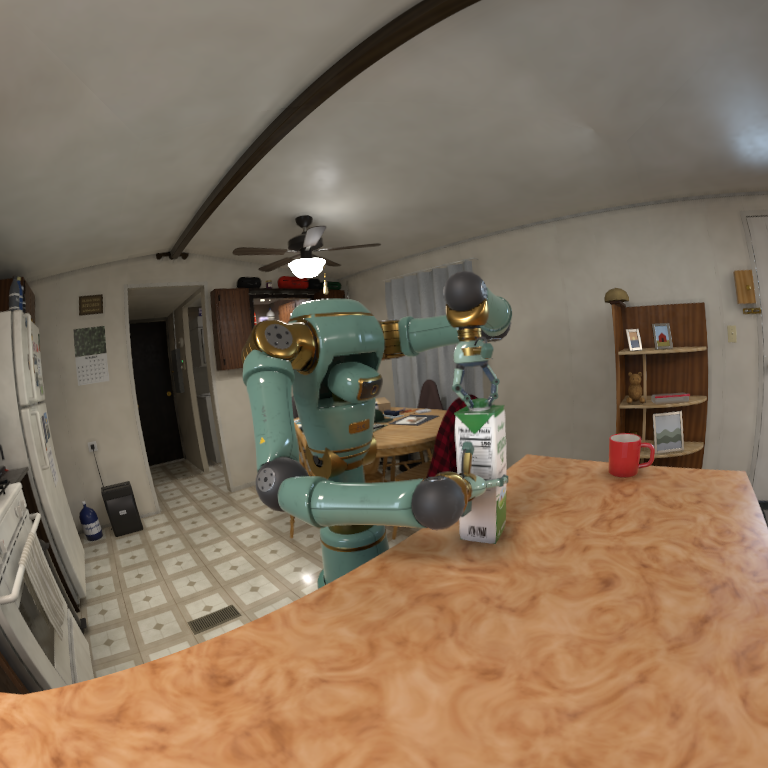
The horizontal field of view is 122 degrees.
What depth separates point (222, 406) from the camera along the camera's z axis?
325.9cm

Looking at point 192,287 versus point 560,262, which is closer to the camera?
point 560,262

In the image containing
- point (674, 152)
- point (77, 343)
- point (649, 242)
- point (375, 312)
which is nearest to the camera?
point (674, 152)

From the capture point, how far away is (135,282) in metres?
2.60

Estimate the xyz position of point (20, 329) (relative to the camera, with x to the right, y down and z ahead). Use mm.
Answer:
(-1885, -283, 1164)

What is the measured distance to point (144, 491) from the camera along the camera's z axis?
2657 mm

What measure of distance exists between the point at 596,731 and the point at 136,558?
2.80 m

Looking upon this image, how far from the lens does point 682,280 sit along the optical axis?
70.88 inches

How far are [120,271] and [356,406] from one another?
3.05 metres

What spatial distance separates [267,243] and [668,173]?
319.3 centimetres

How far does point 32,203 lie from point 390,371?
3.50 metres

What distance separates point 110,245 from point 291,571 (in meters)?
2.71

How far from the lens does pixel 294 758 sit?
181 mm

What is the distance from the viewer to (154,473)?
3958 millimetres

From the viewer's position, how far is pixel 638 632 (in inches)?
10.32

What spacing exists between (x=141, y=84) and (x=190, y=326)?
4052mm

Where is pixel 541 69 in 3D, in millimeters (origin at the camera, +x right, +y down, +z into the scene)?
(638, -1274, 959)

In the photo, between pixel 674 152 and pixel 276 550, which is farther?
pixel 276 550

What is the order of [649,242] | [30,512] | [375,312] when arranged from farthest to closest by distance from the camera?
1. [375,312]
2. [649,242]
3. [30,512]

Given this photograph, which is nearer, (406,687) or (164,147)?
(406,687)

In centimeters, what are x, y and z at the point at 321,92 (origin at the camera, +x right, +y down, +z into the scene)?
(-25.3, -117.8, 110.3)

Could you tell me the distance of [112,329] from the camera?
2.48m

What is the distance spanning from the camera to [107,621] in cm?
123.3
